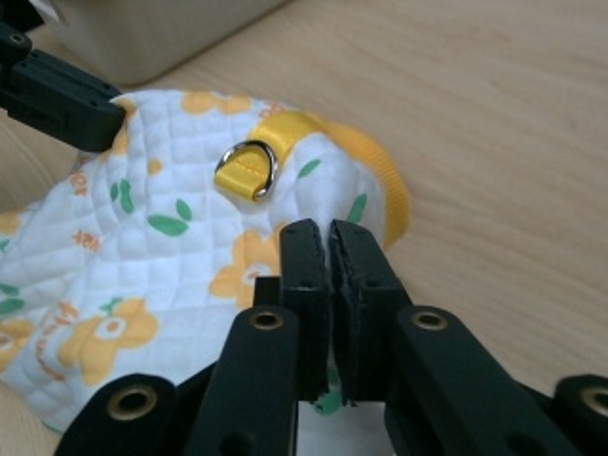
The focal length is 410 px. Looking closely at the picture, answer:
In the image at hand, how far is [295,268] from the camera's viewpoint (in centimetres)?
8.0

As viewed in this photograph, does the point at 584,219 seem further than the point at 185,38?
No

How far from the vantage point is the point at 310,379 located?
0.08 meters

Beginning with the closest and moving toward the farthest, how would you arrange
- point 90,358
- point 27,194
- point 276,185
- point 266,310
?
1. point 266,310
2. point 90,358
3. point 276,185
4. point 27,194

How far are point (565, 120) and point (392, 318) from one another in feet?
0.75

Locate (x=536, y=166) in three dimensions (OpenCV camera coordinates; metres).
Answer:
(0.123, -0.033, 0.223)

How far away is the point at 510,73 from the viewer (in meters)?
0.28

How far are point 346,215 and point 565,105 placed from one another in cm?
20.7

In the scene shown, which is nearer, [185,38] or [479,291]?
[479,291]

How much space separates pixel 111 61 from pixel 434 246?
275 millimetres

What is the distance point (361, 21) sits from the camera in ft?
1.13

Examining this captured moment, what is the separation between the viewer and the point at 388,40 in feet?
1.05

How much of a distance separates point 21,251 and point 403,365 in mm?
156

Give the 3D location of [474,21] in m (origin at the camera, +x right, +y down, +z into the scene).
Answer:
(0.130, -0.158, 0.320)

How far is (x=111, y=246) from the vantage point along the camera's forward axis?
0.415ft

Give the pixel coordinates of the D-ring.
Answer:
[251,170]

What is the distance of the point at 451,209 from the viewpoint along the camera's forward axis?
213 millimetres

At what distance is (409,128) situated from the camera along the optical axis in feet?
0.84
